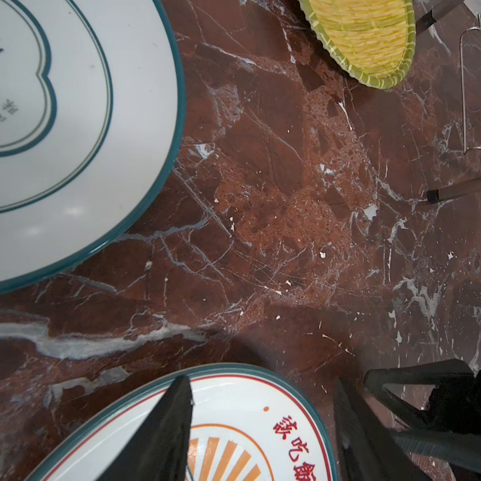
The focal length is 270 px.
How far laterally do the gripper fingers have to travel to be aligned with the ringed white plate at (33, 95) (millimeters)? Format: JSON Use signs: + is left.
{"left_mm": 114}

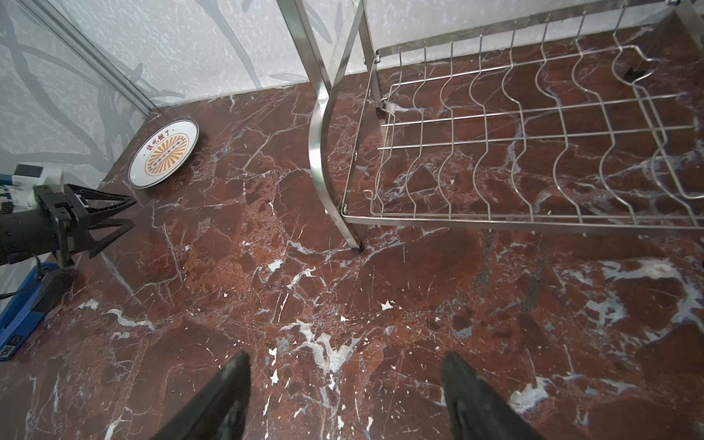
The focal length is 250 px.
How far laterally do the gripper fingers have to travel to be aligned with the dish rack at (531, 138) (millimeters)? Format: JSON Positive means left.
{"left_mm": -237}

